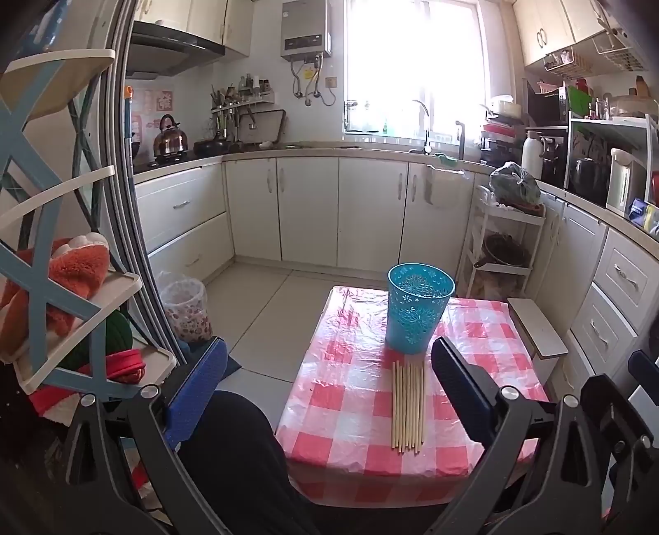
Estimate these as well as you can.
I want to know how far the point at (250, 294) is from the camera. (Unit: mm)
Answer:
1447 millimeters, roughly.
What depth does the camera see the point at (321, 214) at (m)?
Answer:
Estimated at 1.448 meters.
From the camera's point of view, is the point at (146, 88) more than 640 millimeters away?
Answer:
yes
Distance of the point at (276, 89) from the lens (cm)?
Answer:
159.4 centimeters or so.
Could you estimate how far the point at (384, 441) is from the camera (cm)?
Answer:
Estimated at 32.2 centimeters.
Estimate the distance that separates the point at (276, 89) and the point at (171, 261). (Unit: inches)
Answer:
roughly 58.4 inches
